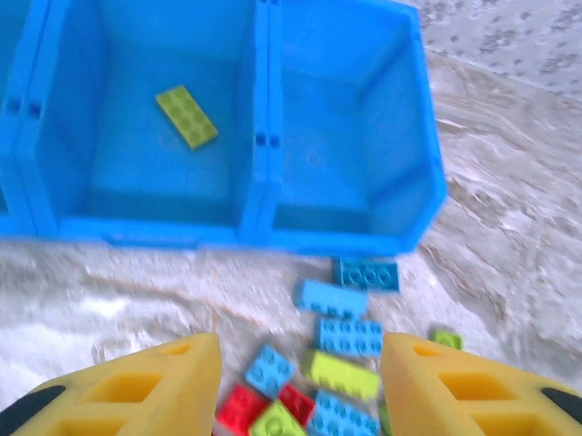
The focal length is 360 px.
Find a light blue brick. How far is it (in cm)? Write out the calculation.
Position in the image: (269, 372)
Opposite edges: (257, 389), (281, 355)
Apparent size = sqrt((281 - 257)**2 + (389 - 355)**2) = 42 px
Physical size ~ 3.3 cm
Distance from the camera = focal length * physical size / apparent size = 360 * 3.3 / 42 = 28.3 cm
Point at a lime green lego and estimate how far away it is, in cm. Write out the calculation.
Position in the image: (176, 102)
Opposite edges: (168, 90), (206, 142)
Apparent size = sqrt((206 - 168)**2 + (142 - 90)**2) = 64 px
Physical size ~ 6.6 cm
Distance from the camera = focal length * physical size / apparent size = 360 * 6.6 / 64 = 37.1 cm
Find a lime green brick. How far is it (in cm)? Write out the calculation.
Position in the image: (449, 336)
Opposite edges: (432, 333), (462, 343)
Apparent size = sqrt((462 - 432)**2 + (343 - 333)**2) = 32 px
Physical size ~ 3.3 cm
Distance from the camera = focal length * physical size / apparent size = 360 * 3.3 / 32 = 37.1 cm
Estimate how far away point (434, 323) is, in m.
0.383
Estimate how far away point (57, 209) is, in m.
0.247
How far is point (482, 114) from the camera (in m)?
0.504
